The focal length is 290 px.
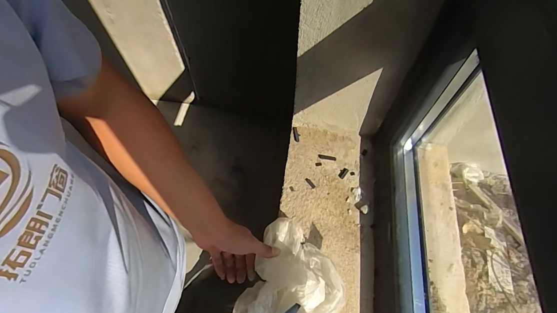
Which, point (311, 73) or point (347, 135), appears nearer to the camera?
point (311, 73)

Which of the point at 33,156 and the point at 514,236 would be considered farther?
the point at 514,236

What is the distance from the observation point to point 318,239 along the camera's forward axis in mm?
599

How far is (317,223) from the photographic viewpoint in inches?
24.36

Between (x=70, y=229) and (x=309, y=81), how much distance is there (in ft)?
1.620

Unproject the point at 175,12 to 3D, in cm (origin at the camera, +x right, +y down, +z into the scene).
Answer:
(-43.1, -60.5, 122.2)

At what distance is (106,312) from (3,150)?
0.156 metres

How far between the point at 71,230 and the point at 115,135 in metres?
0.196

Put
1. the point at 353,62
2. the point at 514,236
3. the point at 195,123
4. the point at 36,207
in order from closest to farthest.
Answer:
1. the point at 36,207
2. the point at 353,62
3. the point at 514,236
4. the point at 195,123

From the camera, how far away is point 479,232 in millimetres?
1360

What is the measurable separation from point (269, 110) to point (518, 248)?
133.2cm

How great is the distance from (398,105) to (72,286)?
1.974 feet

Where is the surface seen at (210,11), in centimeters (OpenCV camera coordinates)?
(-26.7, -56.6, 113.9)

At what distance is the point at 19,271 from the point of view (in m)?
0.164

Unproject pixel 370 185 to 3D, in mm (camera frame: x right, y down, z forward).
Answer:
(214, 67, 677)

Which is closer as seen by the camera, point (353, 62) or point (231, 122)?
point (353, 62)

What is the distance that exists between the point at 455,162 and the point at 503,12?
159.6 cm

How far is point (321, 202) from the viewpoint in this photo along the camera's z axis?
0.647 m

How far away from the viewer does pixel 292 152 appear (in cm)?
70.1

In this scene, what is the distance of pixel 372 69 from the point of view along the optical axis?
544 mm

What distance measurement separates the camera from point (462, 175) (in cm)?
175.6

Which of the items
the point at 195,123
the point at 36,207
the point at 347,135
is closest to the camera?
the point at 36,207

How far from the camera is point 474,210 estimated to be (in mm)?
1499
